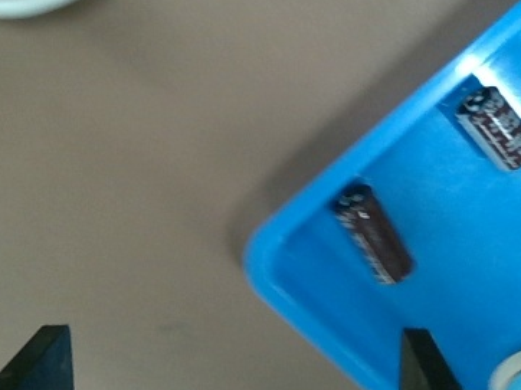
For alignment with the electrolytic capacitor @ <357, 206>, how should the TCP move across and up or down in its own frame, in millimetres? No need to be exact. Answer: Right by 62 mm, up by 11 mm
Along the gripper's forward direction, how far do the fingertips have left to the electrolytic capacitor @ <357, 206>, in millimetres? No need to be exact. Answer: 175 mm
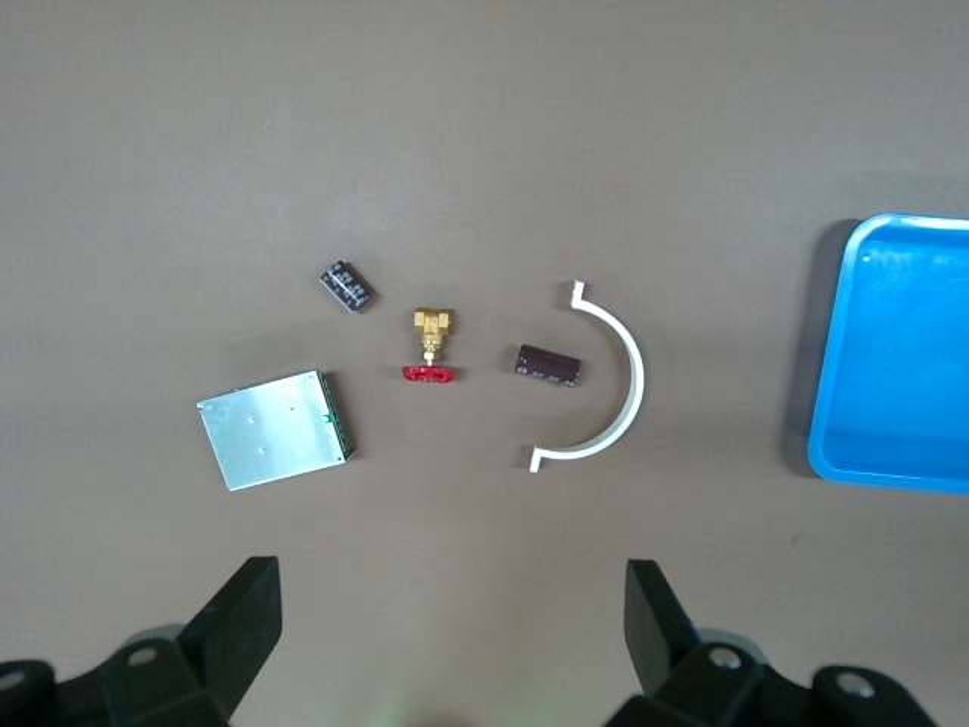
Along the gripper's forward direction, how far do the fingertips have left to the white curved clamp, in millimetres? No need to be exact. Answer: 428 mm
